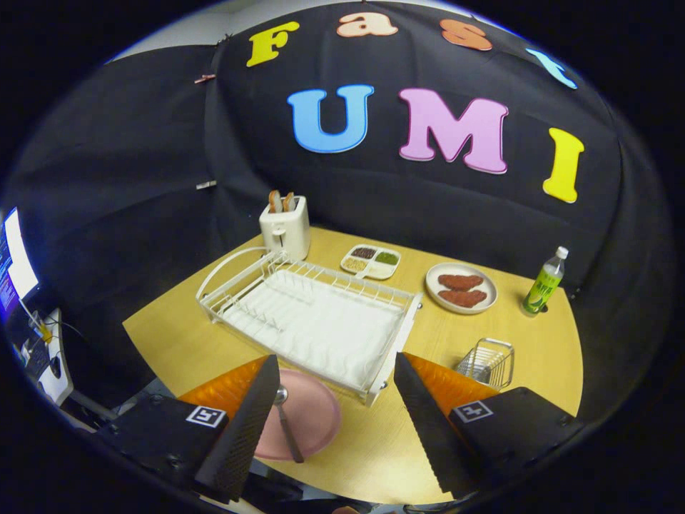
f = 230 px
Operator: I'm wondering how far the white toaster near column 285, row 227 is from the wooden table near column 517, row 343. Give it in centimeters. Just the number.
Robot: 67.0
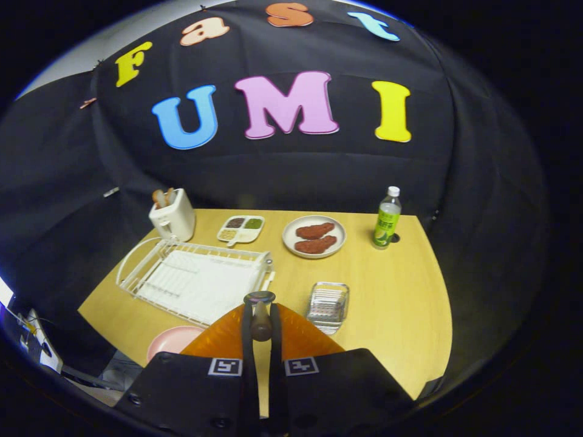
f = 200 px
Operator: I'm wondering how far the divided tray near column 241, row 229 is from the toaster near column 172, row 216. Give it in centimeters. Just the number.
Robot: 26.0
